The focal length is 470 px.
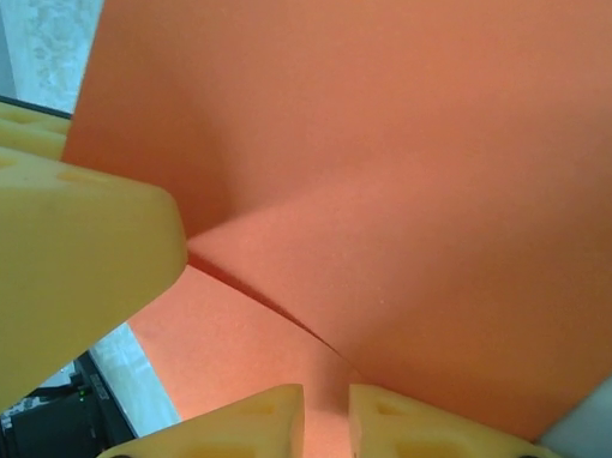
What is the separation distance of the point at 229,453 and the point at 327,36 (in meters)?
0.07

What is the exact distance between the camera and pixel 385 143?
0.08 meters

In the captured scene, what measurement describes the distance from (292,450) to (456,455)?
24 millimetres

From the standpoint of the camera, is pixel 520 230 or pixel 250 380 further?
pixel 250 380

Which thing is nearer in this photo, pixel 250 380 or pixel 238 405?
pixel 238 405

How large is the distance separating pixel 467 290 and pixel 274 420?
3.6cm

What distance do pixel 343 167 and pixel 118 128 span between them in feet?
0.17

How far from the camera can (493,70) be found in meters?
0.06

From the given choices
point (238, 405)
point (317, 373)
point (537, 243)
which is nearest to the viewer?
point (537, 243)

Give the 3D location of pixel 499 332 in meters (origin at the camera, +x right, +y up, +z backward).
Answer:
(0.028, -0.015, -0.067)

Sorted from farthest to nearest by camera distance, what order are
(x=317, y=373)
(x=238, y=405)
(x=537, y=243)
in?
1. (x=317, y=373)
2. (x=238, y=405)
3. (x=537, y=243)

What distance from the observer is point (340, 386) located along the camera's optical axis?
98 mm

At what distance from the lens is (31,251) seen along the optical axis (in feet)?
0.21

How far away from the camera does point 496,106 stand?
6.1 centimetres

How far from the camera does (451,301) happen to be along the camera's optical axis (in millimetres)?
73

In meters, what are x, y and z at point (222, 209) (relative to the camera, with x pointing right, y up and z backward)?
(-0.018, 0.004, -0.102)

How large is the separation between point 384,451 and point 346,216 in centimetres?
4.0

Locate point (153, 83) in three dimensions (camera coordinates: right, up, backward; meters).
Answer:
(-0.032, 0.030, -0.099)

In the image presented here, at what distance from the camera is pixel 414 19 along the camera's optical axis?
0.07 metres

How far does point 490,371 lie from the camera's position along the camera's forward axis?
0.229 ft

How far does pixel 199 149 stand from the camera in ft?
0.33

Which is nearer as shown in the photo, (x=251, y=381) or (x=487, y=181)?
(x=487, y=181)

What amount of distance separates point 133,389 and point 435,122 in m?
0.30
